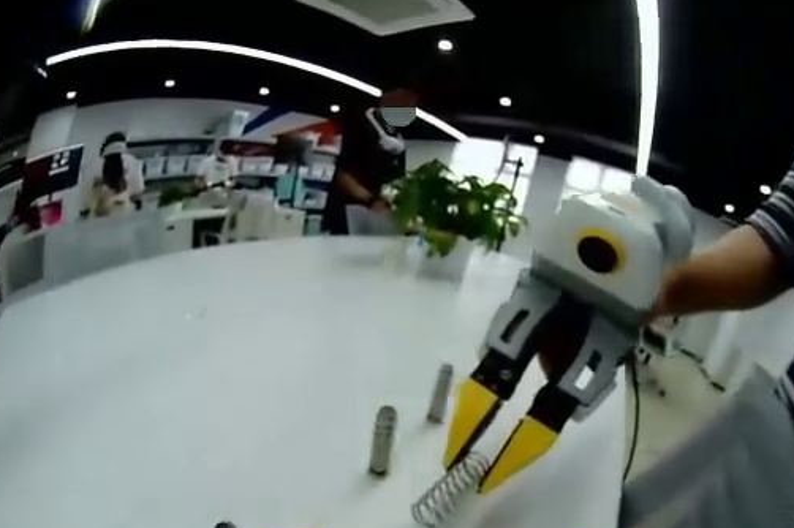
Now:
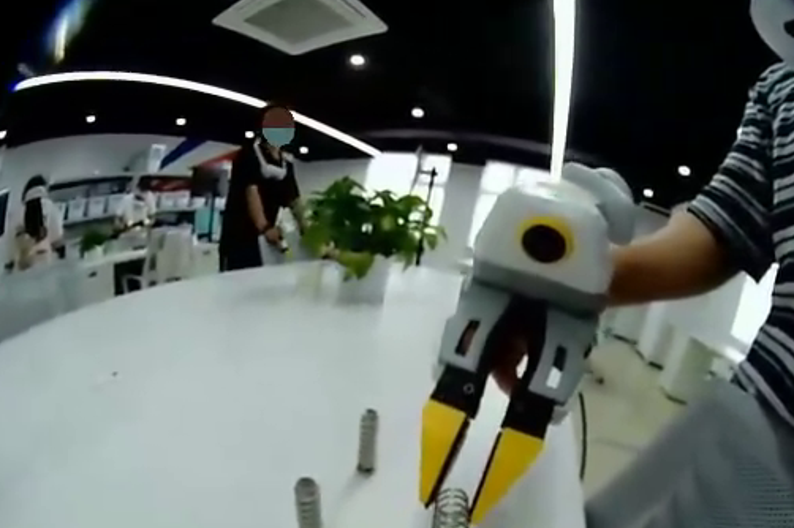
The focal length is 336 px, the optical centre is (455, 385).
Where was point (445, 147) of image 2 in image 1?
[532, 139]
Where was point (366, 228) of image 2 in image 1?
[451, 210]
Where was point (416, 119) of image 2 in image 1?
[504, 108]
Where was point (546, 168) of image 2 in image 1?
[630, 169]
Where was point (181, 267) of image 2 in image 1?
[261, 229]
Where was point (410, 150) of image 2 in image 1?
[497, 138]
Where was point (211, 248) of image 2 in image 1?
[293, 214]
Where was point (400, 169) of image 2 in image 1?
[487, 156]
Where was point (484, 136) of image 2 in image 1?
[571, 132]
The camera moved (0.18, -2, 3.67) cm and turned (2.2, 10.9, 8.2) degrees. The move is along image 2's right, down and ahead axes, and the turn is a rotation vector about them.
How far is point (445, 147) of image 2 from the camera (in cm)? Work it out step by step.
Same point in image 1: (532, 139)
Lens distortion: too large to triangulate
Depth ≈ 401.2 cm
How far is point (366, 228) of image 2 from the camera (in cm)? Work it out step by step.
Same point in image 1: (451, 210)
Lens distortion: too large to triangulate
Depth ≈ 74.8 cm
